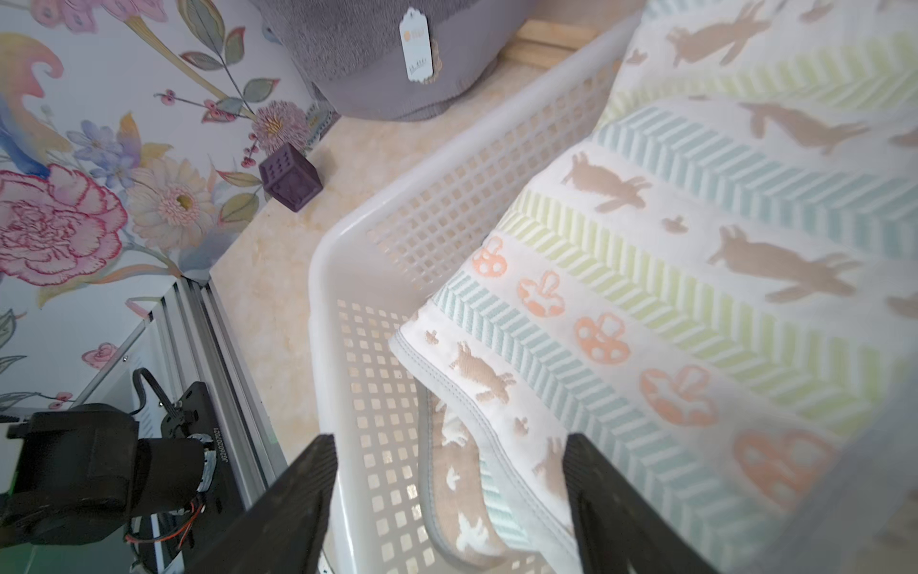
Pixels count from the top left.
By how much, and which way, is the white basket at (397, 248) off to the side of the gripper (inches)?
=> left by 1.8 in
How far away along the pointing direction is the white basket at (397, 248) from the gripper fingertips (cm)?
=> 18.8 cm
